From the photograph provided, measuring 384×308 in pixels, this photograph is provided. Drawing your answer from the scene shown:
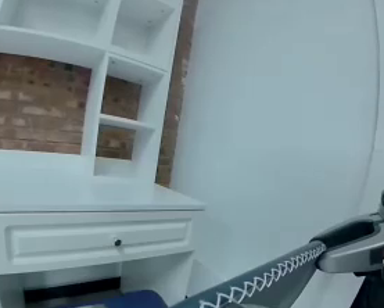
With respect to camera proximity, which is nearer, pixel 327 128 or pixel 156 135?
pixel 327 128

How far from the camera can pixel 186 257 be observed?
68.0 cm

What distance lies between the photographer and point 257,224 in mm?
852

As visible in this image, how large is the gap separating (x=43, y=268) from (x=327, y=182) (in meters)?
0.886

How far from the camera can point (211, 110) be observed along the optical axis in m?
1.172

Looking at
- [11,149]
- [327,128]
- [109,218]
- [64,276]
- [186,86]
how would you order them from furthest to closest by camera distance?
1. [186,86]
2. [64,276]
3. [11,149]
4. [327,128]
5. [109,218]

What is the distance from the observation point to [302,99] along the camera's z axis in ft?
2.608

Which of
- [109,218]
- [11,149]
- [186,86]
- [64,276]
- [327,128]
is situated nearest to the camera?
[109,218]

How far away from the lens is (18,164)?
73.2 centimetres

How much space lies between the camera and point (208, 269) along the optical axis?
39.22 inches

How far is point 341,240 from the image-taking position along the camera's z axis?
0.820ft

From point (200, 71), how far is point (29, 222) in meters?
1.206

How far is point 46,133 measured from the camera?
0.877 meters

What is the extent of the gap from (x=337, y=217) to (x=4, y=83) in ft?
4.706

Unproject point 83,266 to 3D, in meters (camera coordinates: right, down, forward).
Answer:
(-0.627, 0.637, 0.979)

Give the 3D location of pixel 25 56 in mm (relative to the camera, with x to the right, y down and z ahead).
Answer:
(-735, -500, 784)

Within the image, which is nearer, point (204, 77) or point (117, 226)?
point (117, 226)

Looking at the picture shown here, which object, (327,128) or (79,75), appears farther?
(79,75)

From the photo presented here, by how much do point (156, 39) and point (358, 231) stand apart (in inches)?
44.27

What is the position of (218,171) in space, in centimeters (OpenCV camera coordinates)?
(13.5, 8.6, 106.9)

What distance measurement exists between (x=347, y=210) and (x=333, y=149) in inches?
8.29

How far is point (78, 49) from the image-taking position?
0.736 meters

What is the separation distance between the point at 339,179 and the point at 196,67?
3.360 feet
